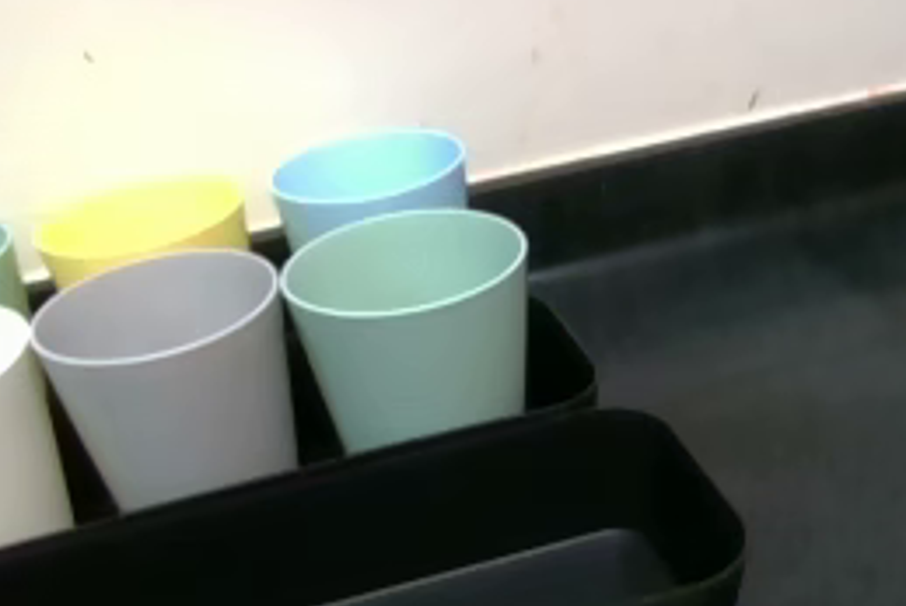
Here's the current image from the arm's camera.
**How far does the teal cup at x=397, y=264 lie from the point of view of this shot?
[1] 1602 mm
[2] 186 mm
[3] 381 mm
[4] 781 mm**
3

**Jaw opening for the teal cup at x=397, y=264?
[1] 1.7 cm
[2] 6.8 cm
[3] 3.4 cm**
2

